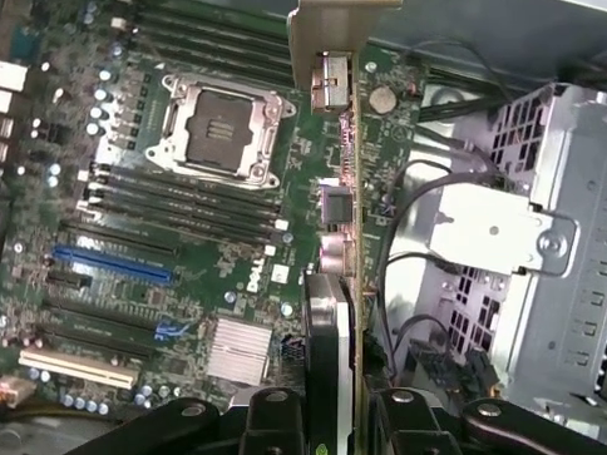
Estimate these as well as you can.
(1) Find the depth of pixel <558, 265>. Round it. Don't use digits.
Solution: thirty centimetres
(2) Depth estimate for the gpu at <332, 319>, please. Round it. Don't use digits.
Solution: thirteen centimetres
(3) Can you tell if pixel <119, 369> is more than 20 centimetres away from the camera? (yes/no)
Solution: yes
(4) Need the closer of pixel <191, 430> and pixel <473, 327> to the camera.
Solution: pixel <191, 430>
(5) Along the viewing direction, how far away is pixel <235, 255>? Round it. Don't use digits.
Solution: thirty-eight centimetres
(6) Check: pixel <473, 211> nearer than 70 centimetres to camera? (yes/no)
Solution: yes
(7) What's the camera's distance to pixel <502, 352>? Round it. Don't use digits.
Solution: thirty centimetres
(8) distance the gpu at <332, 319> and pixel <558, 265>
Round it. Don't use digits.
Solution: twenty-two centimetres
